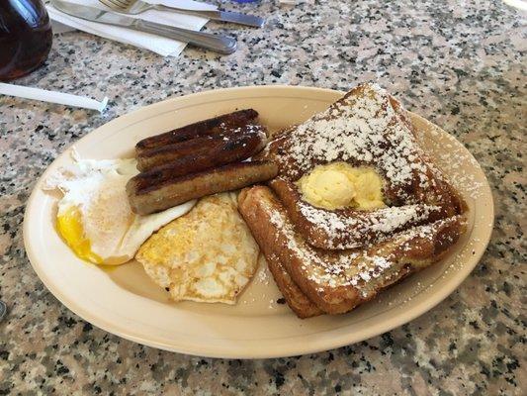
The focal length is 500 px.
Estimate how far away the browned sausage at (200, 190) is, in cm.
34.4
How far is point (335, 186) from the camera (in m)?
0.334
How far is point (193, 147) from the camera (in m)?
0.361
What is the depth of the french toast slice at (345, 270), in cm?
28.9
